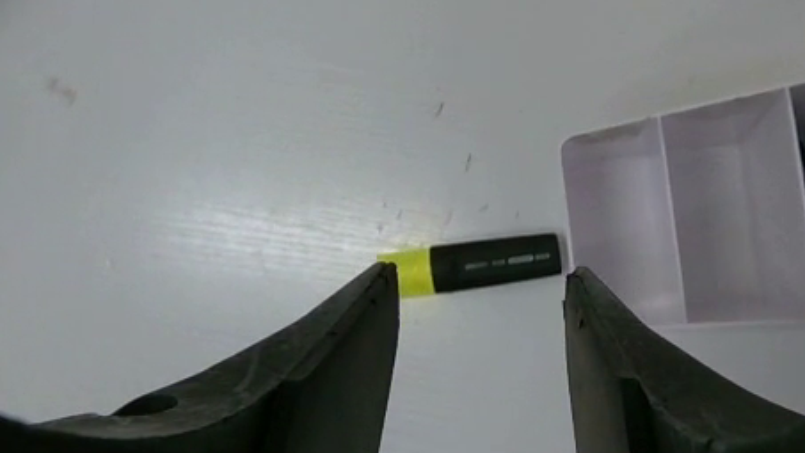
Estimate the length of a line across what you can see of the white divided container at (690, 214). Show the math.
Real size ≈ 9.6 cm
Edge pixels: (743, 97), (784, 321)
Size in the image = √((784 − 743)² + (321 − 97)²) = 228 px
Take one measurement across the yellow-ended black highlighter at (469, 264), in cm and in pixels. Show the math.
Real size ≈ 2.5 cm
Edge pixels: (467, 243), (473, 287)
Size in the image = √((473 − 467)² + (287 − 243)²) = 44 px
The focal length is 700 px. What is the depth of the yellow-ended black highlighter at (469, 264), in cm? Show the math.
Distance from the camera = focal length × real size / size in the image = 700 × 2.5 / 44 = 39.8 cm
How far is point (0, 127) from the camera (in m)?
0.466
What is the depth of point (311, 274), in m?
0.421
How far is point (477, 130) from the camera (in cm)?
41.5
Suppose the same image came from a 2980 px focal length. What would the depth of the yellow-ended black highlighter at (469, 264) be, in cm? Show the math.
Distance from the camera = focal length × real size / size in the image = 2980 × 2.5 / 44 = 169.3 cm
